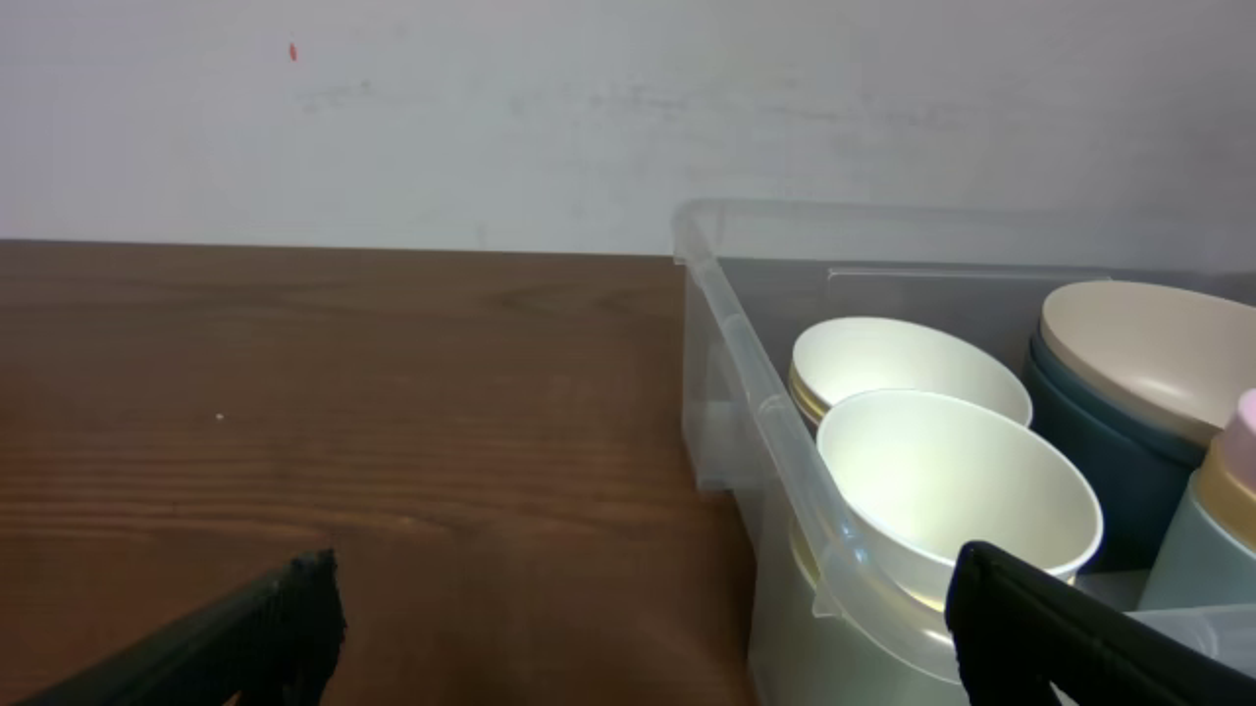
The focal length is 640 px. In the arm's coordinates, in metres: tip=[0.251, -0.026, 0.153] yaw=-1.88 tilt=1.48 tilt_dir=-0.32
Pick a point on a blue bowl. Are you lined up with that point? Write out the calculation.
Blue bowl: at (1096, 424)
Spot straight below the gripper: below the picture
Error right in the picture ≈ 0.226 m
Error up in the picture ≈ 0.172 m
Picture right, in the arm's axes = (cos(yaw), sin(yaw)) = (cos(-1.88), sin(-1.88)) = (-0.304, -0.953)
Picture up, in the arm's axes = (-sin(yaw), cos(yaw)) = (0.953, -0.304)
Move = error right × picture right + error up × picture up = 0.226 × (-0.304, -0.953) + 0.172 × (0.953, -0.304) = (0.095, -0.268) m
Goal = tip + move = (0.251, -0.026) + (0.095, -0.268) = (0.346, -0.294) m
Length of the move = √(0.095² + (-0.268)²) = 0.284 m
Lined up (within 0.02 m)? 0.284 ≥ 0.02, so no
